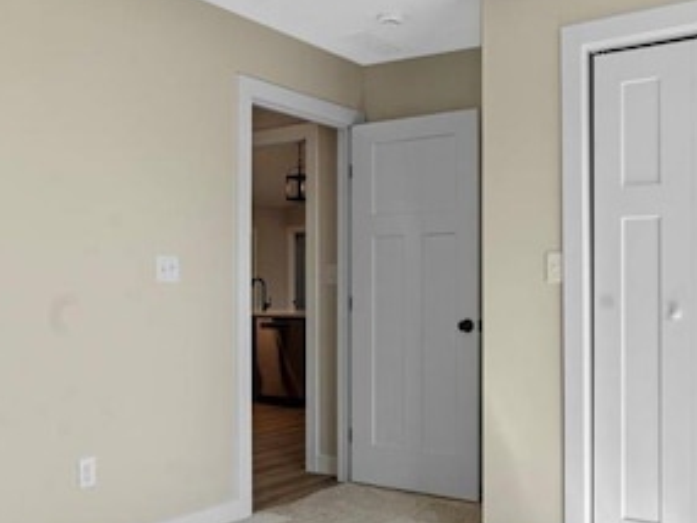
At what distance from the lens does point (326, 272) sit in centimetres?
502

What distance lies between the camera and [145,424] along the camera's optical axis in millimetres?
3640

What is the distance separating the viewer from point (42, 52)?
10.8 feet

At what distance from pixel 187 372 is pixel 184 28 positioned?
1629 mm

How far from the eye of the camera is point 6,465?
3.12 metres

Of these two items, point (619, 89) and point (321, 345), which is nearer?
point (619, 89)

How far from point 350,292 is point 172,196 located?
56.1 inches

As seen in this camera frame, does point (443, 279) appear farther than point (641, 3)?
Yes

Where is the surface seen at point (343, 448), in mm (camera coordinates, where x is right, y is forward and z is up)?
(-19, 4810, -1143)

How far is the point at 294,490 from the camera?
4.61m

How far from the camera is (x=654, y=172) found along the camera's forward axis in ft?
10.2

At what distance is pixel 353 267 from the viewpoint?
4.84 m

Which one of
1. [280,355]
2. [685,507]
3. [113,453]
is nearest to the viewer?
[685,507]

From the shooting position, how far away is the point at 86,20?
3.47 meters

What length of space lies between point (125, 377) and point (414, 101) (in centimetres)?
234

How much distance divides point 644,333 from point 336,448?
2.41m

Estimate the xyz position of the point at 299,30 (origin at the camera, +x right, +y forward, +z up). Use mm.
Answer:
(-248, 4348, 1232)

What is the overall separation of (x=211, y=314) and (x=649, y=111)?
2.23m

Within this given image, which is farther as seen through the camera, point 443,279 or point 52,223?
point 443,279

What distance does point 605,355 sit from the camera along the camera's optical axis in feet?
10.5

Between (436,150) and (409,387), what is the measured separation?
1366 mm

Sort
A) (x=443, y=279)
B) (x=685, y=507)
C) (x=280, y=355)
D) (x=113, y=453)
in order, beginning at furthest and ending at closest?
(x=280, y=355), (x=443, y=279), (x=113, y=453), (x=685, y=507)

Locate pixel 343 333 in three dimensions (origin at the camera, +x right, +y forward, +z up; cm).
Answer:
(-2, 487, -45)
